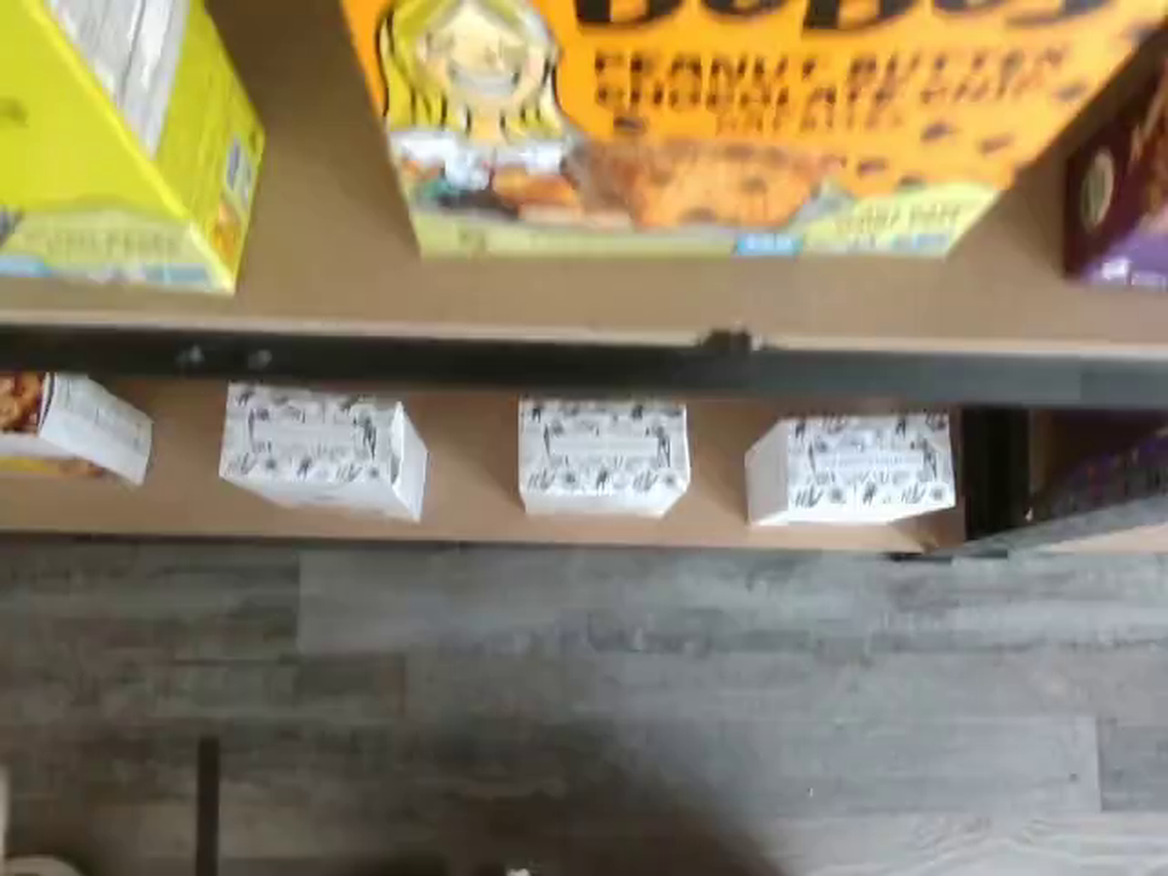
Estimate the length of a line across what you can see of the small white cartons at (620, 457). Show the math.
Actual size ≈ 12.4 cm
Edge pixels: (518, 456), (689, 459)
Size in pixels = √((689 − 518)² + (459 − 456)²) = 171 px
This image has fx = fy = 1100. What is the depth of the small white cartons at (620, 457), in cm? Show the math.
Distance from the camera = focal length × actual size ÷ size in pixels = 1100 × 12.4 ÷ 171 = 79.8 cm
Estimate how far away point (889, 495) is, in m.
0.791
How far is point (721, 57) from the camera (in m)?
0.215
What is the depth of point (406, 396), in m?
0.981
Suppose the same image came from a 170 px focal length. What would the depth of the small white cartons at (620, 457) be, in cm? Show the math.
Distance from the camera = focal length × actual size ÷ size in pixels = 170 × 12.4 ÷ 171 = 12.3 cm
